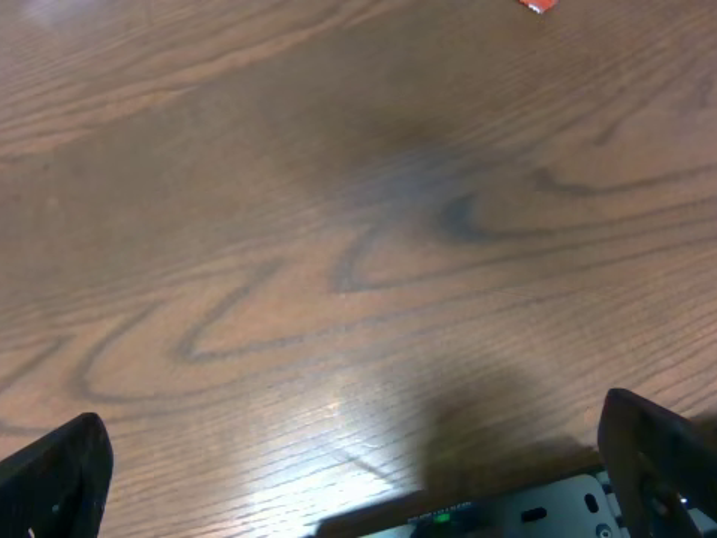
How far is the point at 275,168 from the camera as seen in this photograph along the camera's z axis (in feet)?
1.328

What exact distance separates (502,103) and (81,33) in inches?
16.03

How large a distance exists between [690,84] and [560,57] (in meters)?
0.095

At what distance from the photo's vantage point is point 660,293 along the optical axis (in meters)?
0.346

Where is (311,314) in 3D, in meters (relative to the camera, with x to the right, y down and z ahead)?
(-0.037, 0.035, 0.377)

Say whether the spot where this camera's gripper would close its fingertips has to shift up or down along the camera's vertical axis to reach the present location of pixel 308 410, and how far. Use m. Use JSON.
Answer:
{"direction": "down", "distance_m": 0.072}

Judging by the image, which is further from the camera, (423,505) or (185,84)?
(185,84)

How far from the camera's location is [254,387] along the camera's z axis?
372 millimetres

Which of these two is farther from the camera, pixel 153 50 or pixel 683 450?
pixel 153 50

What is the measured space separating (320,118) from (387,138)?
0.061 metres

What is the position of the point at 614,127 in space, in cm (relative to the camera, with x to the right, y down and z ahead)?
(19.4, -10.7, 37.2)

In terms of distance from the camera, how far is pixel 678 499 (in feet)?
0.269

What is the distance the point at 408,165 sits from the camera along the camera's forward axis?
15.33 inches

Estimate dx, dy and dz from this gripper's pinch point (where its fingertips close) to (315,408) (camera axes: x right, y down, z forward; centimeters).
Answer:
(-2.8, 7.0, 26.9)

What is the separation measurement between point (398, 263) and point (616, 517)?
0.702 feet

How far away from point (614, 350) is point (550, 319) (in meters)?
0.047

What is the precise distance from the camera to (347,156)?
1.305ft

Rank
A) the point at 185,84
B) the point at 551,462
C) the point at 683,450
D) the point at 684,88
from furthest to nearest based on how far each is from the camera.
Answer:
the point at 185,84, the point at 684,88, the point at 551,462, the point at 683,450

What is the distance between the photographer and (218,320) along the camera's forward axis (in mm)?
387

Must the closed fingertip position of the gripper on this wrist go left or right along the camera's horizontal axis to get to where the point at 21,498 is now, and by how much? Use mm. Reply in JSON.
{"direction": "left", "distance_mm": 46}

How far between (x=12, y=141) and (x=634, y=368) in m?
0.567

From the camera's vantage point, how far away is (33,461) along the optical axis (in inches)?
2.86

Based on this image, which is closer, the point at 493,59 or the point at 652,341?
the point at 652,341

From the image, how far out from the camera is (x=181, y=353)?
38.5cm

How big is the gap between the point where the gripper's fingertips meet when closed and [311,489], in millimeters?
289

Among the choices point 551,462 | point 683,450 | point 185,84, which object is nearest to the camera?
point 683,450

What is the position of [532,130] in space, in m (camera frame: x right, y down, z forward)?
(0.135, -0.107, 0.380)
